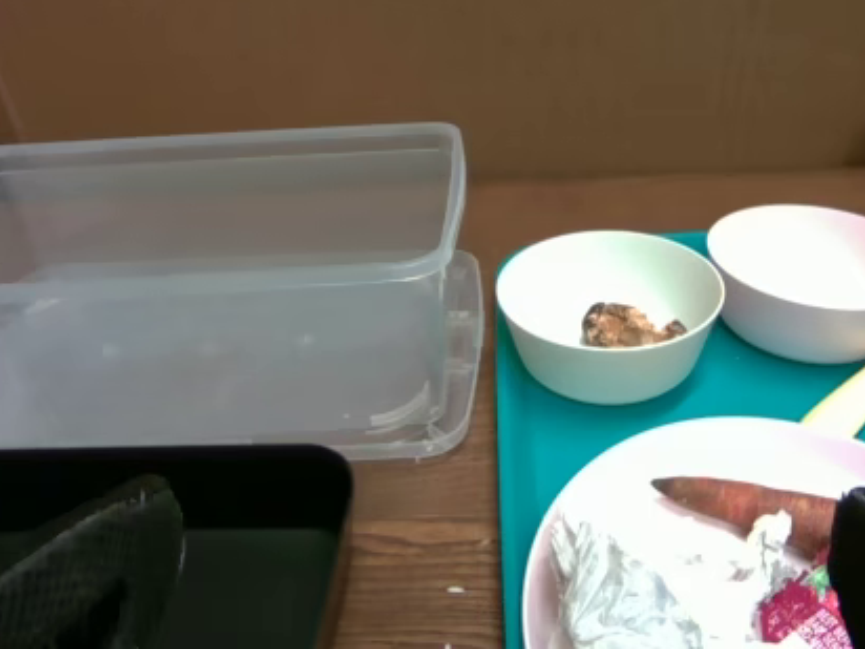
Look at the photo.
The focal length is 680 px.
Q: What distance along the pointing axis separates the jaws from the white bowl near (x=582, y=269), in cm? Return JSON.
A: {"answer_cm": 29.2}
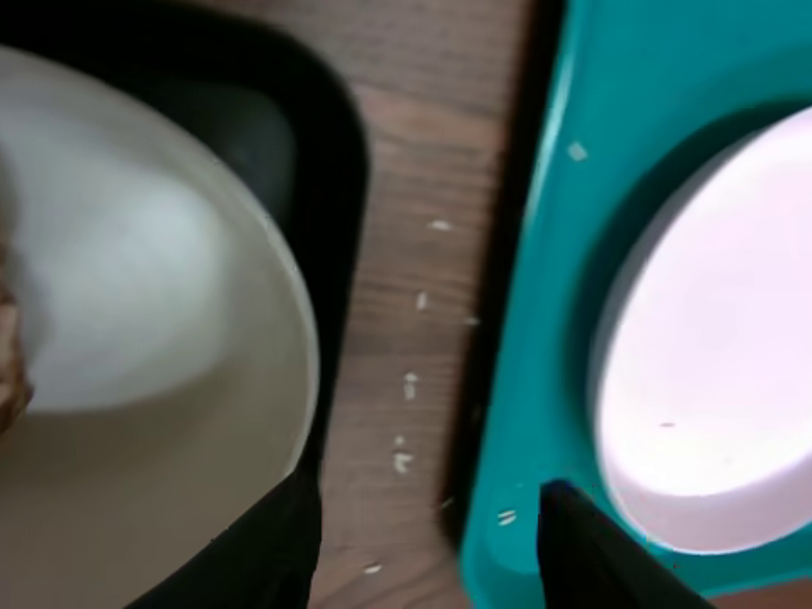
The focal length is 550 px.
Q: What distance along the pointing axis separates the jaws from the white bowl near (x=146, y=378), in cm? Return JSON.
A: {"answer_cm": 5.6}
